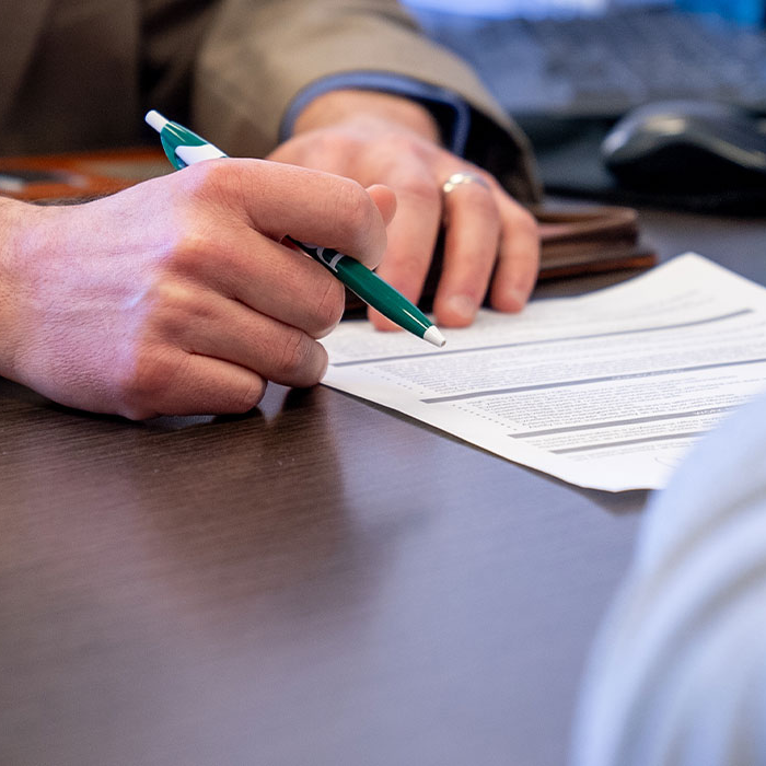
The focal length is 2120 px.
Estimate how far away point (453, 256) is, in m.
0.922
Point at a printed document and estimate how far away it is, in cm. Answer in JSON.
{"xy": [596, 370], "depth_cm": 81.3}
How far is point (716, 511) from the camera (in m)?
0.507
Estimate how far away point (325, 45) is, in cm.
114.5
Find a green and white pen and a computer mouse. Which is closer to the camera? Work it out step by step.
Green and white pen: at (326, 257), depth ≈ 78.6 cm
Computer mouse: at (703, 151), depth ≈ 119.5 cm
Depths: 78.6 < 119.5
Answer: green and white pen
